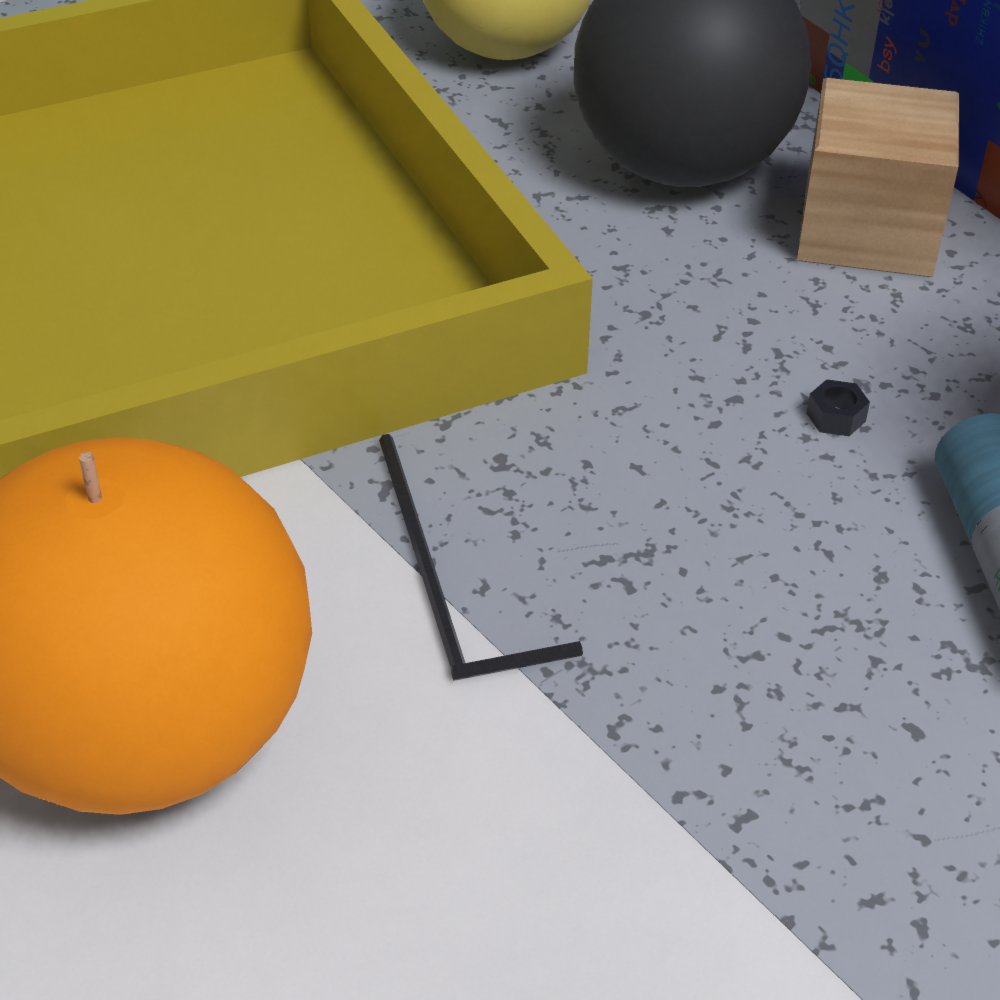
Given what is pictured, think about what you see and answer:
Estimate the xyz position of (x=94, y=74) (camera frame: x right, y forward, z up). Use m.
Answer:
(-0.124, 0.524, 0.130)

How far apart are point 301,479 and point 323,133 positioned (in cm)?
14.7

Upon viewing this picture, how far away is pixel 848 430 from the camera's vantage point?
1.383ft

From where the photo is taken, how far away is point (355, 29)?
1.658ft

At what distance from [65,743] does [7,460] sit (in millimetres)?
97

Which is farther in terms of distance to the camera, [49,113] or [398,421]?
[49,113]

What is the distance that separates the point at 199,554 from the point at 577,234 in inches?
8.28

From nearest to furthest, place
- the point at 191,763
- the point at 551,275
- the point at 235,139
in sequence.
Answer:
the point at 191,763, the point at 551,275, the point at 235,139

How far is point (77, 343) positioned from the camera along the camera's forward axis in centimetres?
44.2

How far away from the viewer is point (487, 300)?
41.2cm

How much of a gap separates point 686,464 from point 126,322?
15.1cm

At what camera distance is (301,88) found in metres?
0.533

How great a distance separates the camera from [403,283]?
18.17 inches

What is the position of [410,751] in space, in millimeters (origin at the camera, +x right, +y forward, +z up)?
(-18, 353, -52)

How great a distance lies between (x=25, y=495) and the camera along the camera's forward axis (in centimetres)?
31.2

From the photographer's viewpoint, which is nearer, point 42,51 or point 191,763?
point 191,763

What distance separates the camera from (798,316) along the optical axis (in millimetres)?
458
